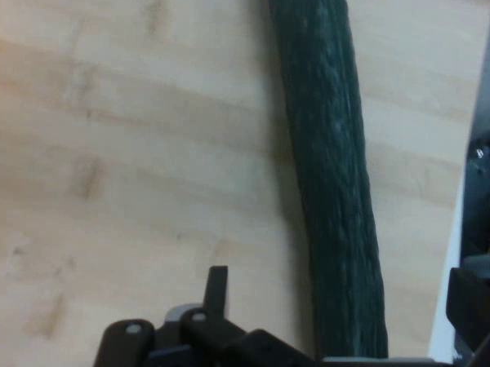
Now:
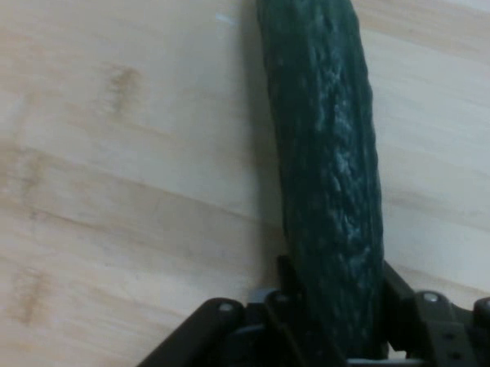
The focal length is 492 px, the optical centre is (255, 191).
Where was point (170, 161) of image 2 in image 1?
[195, 69]
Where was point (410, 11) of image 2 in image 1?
out of view
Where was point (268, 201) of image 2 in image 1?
[273, 98]
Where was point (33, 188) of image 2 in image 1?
[88, 93]
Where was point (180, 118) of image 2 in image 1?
[201, 36]
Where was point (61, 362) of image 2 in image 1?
[117, 227]
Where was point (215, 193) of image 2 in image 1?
[232, 94]
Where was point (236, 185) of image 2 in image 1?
[248, 87]
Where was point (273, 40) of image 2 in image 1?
out of view
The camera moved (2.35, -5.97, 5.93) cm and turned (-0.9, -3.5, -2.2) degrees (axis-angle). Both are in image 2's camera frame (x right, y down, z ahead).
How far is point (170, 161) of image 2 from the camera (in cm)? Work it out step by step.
In image 1: (195, 69)
Lens distortion: small
Without the rotation = (195, 69) rotated by (0.9, 3.5, 2.2) degrees = (230, 60)
Parallax in y = 60 - 161 = -101 px
Pixels from centre = 60 - 191 = -131 px
Depth = (focal length * move down - pixels from centre * move ahead) / parallax = (492 * (-5.97) - (-131) * 5.93) / (-101) = (-2937.24 - (-776.83)) / (-101) = -2160.41 / (-101) = 21.4 cm
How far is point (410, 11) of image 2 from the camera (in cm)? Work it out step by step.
In image 1: out of view, so can't triangulate
Depth ≈ 22.1 cm
